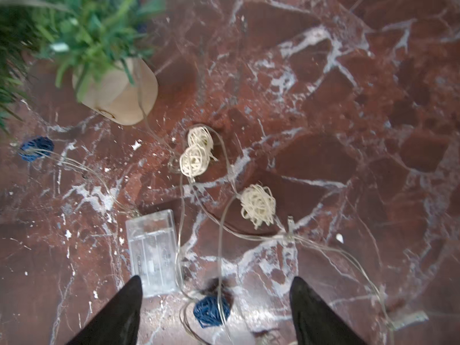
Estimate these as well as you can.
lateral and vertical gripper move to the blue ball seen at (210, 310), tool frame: left: 4 mm; down: 99 mm
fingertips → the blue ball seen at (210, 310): 109 mm
